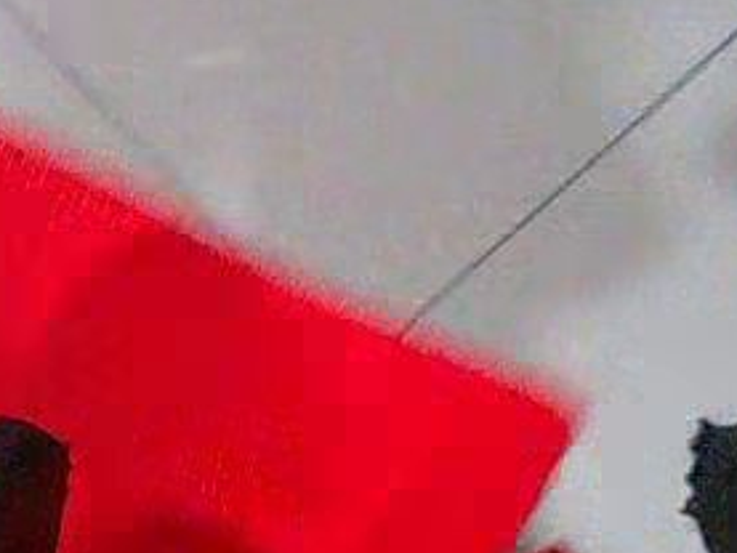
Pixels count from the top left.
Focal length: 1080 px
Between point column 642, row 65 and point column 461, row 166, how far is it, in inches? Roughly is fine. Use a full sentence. Point column 642, row 65 lies at a distance from point column 461, row 166 of about 6 inches.
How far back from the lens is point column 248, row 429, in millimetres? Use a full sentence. Measured from the camera, point column 248, row 429 is 122 millimetres away.
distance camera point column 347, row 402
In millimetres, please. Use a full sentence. The camera sees point column 347, row 402 at a depth of 121 millimetres.
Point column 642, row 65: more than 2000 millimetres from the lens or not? no
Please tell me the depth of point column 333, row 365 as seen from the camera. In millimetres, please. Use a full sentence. Point column 333, row 365 sits 122 millimetres from the camera.
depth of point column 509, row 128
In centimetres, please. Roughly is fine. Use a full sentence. Looking through the camera, point column 509, row 128 is about 84 centimetres away.
